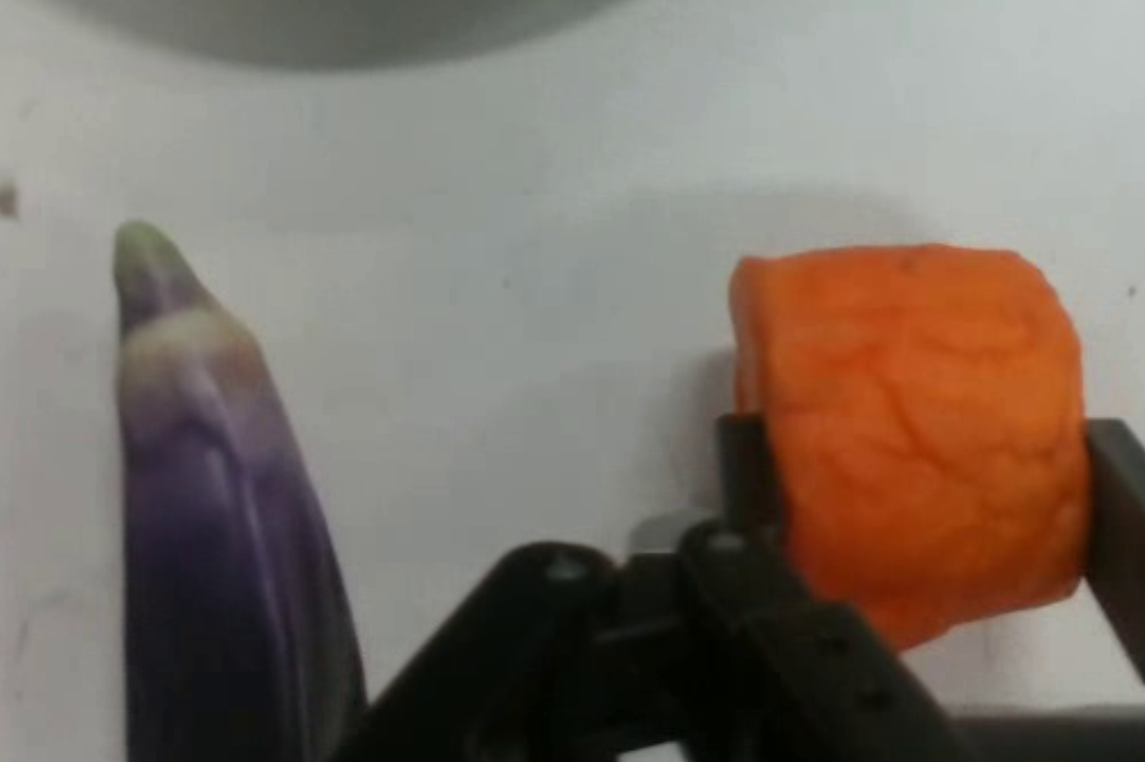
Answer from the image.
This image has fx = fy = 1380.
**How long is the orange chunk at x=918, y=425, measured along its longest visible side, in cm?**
Roughly 5.4cm

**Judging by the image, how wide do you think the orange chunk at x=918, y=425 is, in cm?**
Roughly 3.8cm

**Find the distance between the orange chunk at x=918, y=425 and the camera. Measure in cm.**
Roughly 16.8cm

